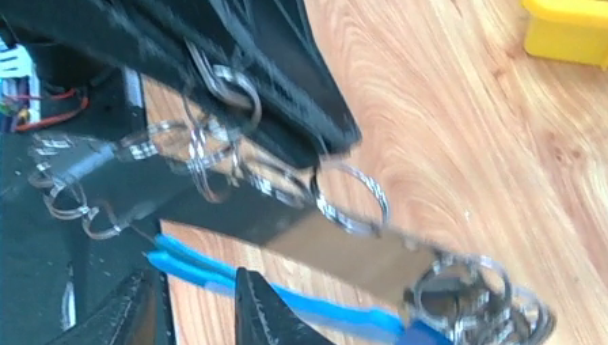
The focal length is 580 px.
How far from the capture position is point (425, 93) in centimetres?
44.6

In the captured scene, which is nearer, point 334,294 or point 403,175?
point 334,294

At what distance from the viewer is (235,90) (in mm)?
131

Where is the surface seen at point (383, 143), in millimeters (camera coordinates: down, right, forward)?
(-19, 53, 426)

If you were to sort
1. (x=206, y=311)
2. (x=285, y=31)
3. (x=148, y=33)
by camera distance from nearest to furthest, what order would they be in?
(x=148, y=33), (x=285, y=31), (x=206, y=311)

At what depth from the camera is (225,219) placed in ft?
0.530

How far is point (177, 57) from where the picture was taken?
0.126 metres

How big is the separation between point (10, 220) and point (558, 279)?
364 mm

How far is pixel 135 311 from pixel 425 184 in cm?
32.2

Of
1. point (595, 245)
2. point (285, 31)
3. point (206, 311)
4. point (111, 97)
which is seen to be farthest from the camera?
point (111, 97)

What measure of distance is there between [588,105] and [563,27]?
5.6cm

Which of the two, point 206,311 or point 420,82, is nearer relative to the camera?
point 206,311

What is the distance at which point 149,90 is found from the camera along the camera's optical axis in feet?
1.473

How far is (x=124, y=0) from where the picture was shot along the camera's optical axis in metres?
0.118

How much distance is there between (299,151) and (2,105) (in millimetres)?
390

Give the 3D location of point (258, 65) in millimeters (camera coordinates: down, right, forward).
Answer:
(-23, -10, 128)

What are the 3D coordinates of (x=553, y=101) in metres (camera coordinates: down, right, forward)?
(-0.048, 0.167, 0.441)

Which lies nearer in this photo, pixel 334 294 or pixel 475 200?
pixel 334 294

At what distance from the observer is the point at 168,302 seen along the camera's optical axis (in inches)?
14.56

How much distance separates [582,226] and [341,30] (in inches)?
8.63

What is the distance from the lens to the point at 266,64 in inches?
5.06

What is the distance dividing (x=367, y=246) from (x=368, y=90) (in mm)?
296

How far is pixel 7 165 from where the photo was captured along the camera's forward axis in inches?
16.33
